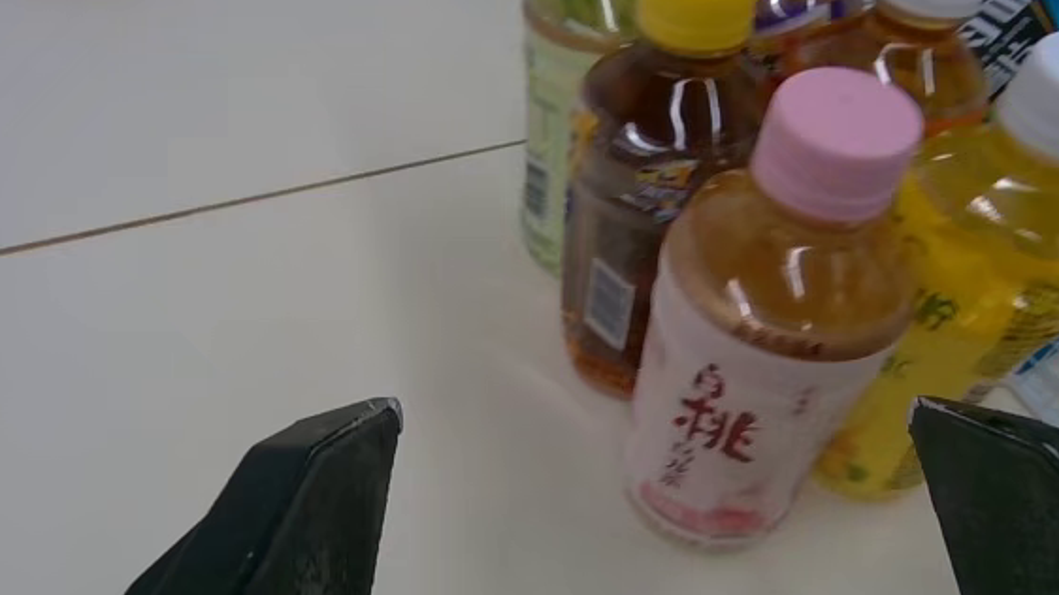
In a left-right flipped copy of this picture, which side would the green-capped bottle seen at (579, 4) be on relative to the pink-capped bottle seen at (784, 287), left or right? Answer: Right
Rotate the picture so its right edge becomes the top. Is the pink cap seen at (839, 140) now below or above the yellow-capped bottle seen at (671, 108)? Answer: Above
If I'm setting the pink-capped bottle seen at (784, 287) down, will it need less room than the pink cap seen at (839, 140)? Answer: No
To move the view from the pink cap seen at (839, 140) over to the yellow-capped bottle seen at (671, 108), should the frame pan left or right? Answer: Left
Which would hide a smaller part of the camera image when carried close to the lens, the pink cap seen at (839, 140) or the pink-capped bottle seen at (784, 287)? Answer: The pink cap
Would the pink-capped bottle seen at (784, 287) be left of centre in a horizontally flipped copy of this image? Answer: Yes
